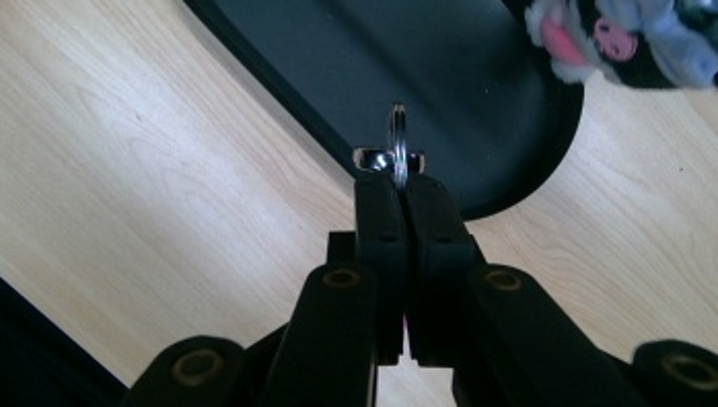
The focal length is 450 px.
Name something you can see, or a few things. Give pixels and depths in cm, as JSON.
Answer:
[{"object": "black oval tray", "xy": [336, 40], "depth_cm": 28.2}, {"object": "dark plush toy", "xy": [647, 17], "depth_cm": 15.2}]

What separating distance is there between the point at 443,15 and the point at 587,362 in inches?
10.42

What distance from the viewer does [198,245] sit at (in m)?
0.309

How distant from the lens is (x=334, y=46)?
28.3 cm

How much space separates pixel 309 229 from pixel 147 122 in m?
0.129

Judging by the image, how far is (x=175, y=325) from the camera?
31.9 cm

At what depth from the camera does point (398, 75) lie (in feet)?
0.937

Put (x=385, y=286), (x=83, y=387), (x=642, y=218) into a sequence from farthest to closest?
(x=83, y=387) → (x=642, y=218) → (x=385, y=286)

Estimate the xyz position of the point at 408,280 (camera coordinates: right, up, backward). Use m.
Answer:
(0.009, -0.014, -0.082)

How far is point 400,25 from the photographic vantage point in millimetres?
280

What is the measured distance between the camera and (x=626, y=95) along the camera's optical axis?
29.1 centimetres

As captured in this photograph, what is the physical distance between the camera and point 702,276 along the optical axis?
1.026 ft

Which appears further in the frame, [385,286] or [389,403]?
[389,403]

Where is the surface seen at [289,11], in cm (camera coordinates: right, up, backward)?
(-4.4, 12.2, -27.9)

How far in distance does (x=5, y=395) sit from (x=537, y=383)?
1.419 feet

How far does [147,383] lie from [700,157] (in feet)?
1.173

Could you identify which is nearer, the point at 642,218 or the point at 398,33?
the point at 398,33

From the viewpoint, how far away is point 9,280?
31.5 cm
